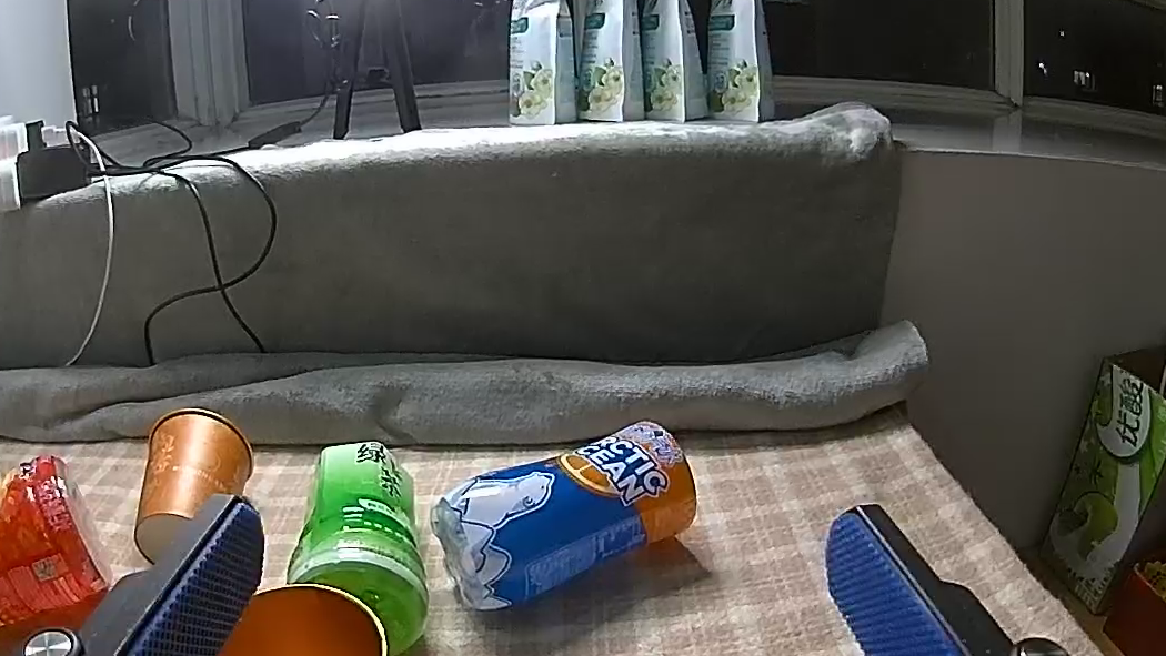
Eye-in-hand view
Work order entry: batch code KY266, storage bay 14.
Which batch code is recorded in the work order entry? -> KY266
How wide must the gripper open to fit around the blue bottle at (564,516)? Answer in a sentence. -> That'd be about 6 centimetres.
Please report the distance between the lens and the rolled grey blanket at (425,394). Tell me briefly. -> Maybe 47 centimetres.
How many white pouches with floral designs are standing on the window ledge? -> There are four white pouches on the ledge.
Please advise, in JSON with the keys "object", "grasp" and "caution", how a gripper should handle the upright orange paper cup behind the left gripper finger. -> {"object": "orange cup", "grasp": "close gently around the sides", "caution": "avoid squeezing hard, as the cup may be crushed"}
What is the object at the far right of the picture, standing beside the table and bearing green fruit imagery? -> A green printed carton
